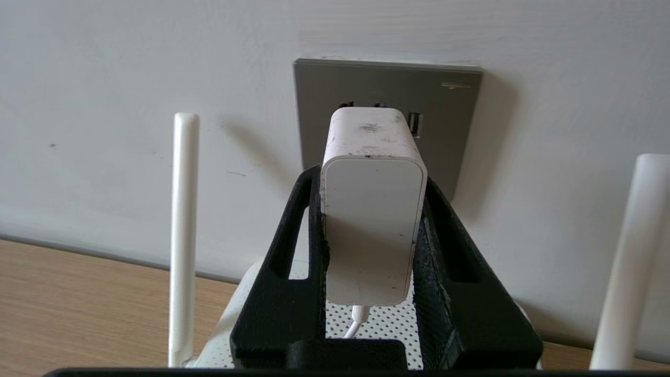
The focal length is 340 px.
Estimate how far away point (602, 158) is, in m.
0.153
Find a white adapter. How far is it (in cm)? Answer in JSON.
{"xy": [373, 168], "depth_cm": 9.3}
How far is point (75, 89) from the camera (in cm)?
20.4
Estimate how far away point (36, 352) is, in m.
0.248
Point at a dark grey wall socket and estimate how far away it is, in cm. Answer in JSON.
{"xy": [431, 92], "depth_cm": 14.7}
